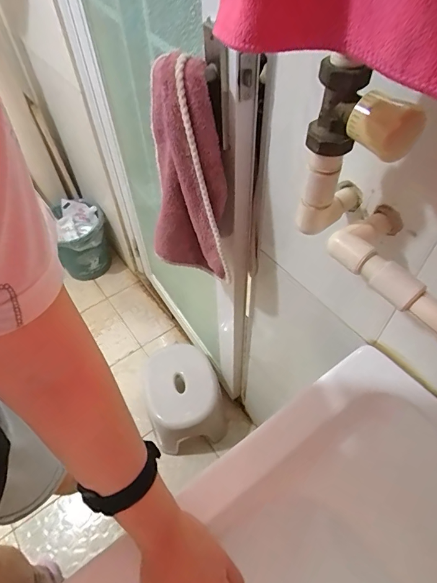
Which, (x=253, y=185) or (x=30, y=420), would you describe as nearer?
(x=30, y=420)

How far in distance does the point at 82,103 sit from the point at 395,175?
3.209 feet

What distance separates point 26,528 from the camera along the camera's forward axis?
1.096 m

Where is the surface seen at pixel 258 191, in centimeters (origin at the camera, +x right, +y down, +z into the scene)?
(6.3, -15.8, 59.8)

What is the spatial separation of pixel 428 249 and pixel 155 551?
39.3 centimetres

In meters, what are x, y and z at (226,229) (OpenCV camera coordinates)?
(0.014, -0.112, 0.679)

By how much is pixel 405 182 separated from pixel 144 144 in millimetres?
657

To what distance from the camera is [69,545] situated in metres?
1.078

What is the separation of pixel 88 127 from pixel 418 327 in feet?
3.600

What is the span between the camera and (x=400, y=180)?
1.404 ft

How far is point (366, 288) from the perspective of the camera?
490mm

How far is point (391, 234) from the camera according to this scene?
420 mm

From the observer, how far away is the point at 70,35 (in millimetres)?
925

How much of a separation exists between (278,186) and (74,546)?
1.139 meters

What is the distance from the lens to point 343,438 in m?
0.472

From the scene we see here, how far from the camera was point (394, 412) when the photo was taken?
0.477 meters

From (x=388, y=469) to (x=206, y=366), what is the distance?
0.744 metres

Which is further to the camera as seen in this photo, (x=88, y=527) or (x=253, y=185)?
(x=88, y=527)

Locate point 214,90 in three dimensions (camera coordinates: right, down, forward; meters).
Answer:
(-0.006, -0.261, 0.491)

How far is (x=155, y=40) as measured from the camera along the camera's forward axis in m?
0.616

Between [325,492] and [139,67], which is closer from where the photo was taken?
[325,492]

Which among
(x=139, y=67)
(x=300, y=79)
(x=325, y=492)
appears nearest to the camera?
(x=300, y=79)

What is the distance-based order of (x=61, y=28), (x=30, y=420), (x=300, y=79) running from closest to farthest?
(x=30, y=420), (x=300, y=79), (x=61, y=28)
